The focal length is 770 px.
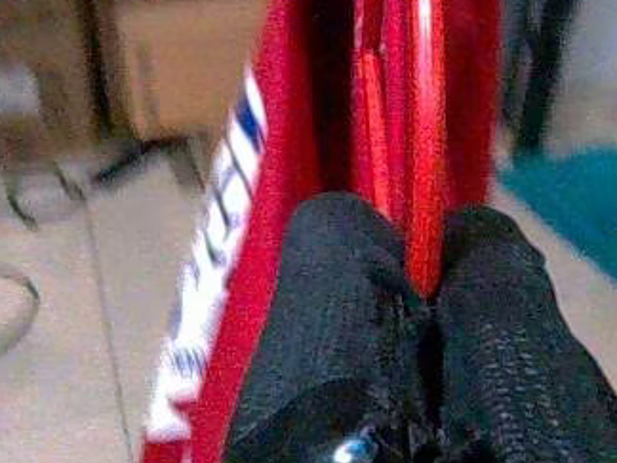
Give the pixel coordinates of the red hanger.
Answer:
(423, 75)

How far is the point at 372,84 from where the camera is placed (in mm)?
124

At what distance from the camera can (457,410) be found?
0.06 m

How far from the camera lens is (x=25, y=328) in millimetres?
1169

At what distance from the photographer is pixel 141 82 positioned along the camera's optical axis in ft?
4.14

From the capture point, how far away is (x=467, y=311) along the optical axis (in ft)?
0.24

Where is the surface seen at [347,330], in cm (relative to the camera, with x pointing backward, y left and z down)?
(-6.8, -0.3, 0.8)

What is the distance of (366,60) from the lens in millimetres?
128

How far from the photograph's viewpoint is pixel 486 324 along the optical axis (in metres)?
0.07

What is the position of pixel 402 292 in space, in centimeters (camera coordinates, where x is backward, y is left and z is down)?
(-7.4, -0.9, 0.6)

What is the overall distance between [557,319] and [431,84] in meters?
0.03

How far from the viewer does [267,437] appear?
0.06m
